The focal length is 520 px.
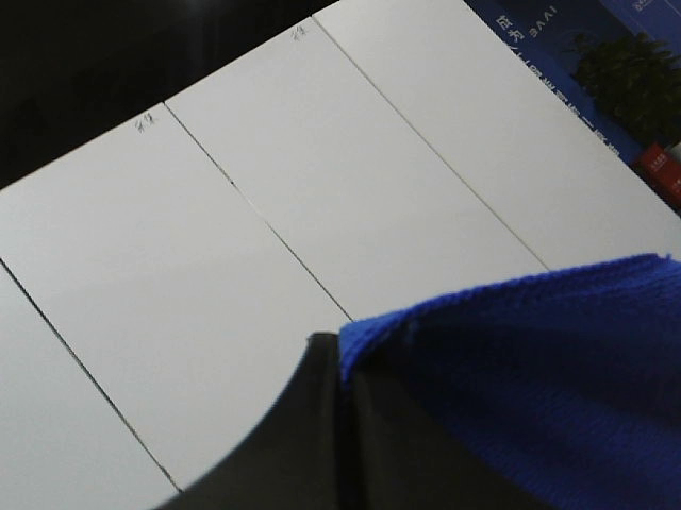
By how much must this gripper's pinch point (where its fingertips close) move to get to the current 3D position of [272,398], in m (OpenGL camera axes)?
(-0.110, -0.249, -0.762)

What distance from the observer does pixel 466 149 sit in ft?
3.839

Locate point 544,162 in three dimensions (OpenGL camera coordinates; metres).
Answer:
(0.473, 0.161, -1.214)

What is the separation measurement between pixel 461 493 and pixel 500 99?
128.4 cm

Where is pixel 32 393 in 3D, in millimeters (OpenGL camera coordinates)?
(-449, -238, -778)

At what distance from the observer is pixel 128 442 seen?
2.572 ft

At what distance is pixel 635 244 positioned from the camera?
3.964 feet

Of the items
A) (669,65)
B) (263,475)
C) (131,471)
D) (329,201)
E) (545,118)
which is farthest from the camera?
(669,65)

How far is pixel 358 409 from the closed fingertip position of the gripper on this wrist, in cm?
3.4

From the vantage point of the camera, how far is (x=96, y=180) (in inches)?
37.22

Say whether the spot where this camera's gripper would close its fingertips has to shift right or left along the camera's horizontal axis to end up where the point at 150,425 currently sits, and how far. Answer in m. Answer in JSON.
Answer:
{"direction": "left", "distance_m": 0.287}

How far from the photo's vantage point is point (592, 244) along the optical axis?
3.838 feet

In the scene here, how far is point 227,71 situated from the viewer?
1092 mm

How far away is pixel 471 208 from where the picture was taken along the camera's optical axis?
112.2 centimetres

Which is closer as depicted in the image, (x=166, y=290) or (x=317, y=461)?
(x=317, y=461)

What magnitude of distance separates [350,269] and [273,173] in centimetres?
24.2

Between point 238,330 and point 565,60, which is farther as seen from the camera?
point 565,60

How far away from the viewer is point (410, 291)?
1021 millimetres

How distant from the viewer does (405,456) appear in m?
0.071

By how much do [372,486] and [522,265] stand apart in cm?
110.9

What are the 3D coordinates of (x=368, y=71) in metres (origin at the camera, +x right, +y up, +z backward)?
(0.068, 0.359, -1.177)

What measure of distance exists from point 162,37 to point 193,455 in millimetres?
1663

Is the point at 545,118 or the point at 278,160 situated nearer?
the point at 278,160

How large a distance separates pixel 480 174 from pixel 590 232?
28.0 cm

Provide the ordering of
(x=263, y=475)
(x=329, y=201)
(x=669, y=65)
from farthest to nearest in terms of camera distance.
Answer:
(x=669, y=65)
(x=329, y=201)
(x=263, y=475)

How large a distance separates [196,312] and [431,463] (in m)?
0.874

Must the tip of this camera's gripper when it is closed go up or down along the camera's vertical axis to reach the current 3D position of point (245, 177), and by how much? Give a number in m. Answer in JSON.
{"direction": "up", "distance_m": 0.136}
